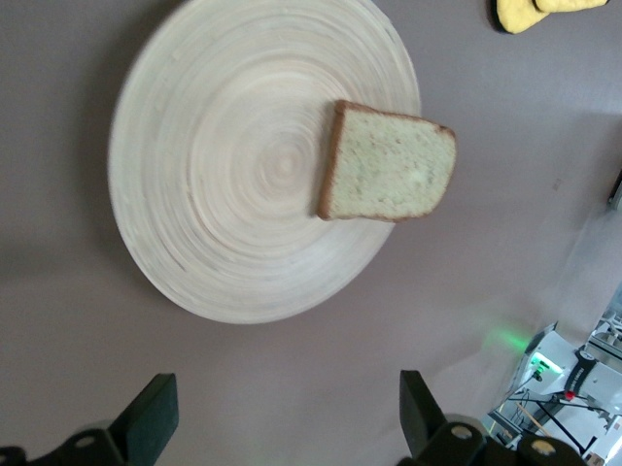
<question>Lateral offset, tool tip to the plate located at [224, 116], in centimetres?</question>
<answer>6.1 cm to the left.</answer>
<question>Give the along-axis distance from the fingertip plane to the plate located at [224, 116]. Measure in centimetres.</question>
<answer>It's 14.5 cm.</answer>
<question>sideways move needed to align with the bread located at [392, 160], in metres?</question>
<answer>My estimate is 0.088 m to the right.</answer>
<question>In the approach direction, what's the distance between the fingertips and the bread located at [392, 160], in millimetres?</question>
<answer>Looks like 225 mm.</answer>
